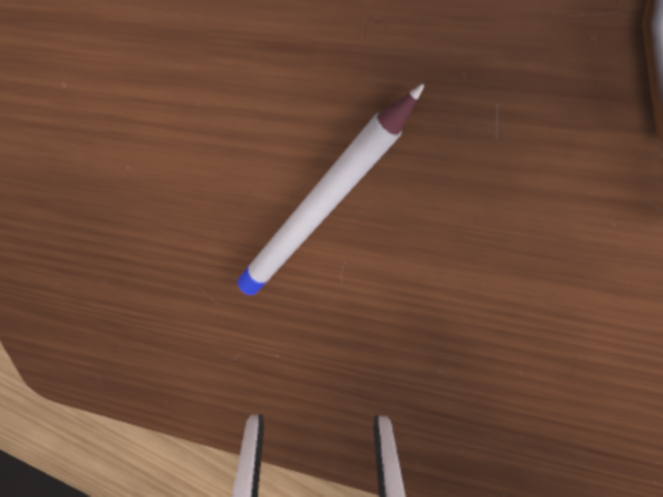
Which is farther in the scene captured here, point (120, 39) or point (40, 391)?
point (40, 391)

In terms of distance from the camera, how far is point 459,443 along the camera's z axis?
219mm

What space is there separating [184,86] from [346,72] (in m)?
0.049

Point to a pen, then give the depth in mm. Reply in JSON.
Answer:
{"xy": [330, 191], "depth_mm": 147}

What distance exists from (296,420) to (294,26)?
0.586 feet

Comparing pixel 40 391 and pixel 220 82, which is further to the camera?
pixel 40 391

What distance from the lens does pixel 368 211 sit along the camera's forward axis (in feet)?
0.522

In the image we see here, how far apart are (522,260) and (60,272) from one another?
19.0 cm

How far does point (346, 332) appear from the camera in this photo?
0.195 meters

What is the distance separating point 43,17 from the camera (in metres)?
0.147

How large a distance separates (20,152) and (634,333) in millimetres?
218

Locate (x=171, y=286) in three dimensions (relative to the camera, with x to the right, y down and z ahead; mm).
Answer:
(-65, 16, 207)

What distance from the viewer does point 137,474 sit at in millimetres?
340

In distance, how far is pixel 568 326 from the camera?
166 millimetres

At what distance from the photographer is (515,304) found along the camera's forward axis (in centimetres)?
16.6

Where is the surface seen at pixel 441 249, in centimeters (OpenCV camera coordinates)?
(3.4, 0.0, 16.0)

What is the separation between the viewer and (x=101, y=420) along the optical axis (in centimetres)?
30.4
